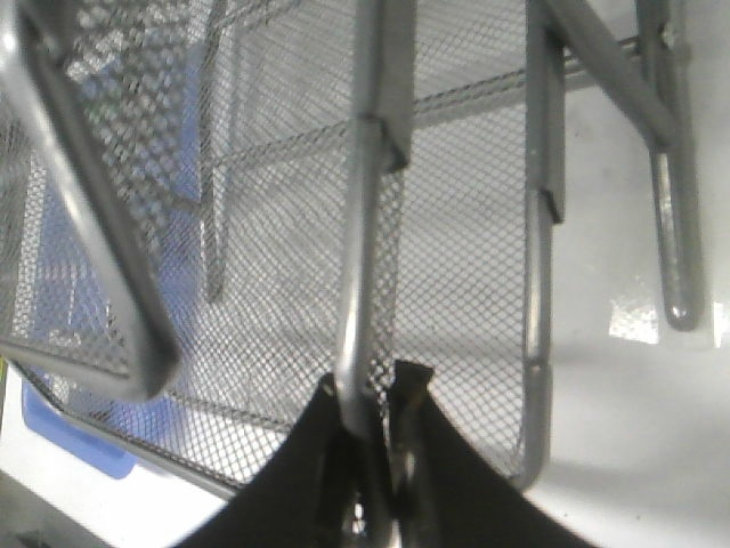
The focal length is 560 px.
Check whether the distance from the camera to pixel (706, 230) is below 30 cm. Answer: Yes
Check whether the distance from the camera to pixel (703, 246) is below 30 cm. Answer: Yes
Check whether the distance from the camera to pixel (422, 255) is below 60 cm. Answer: Yes
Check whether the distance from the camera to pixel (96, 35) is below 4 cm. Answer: No
